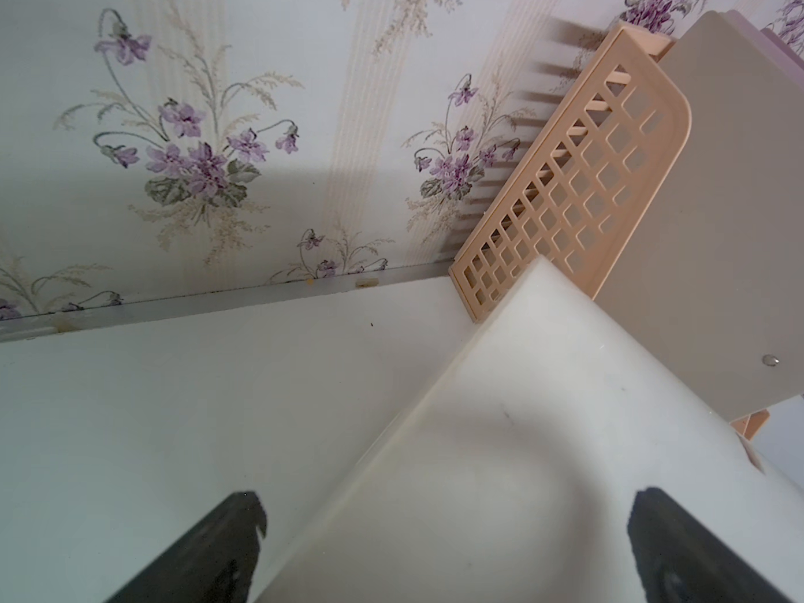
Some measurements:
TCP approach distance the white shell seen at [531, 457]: 18 mm.
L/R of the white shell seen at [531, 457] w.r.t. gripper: Right.
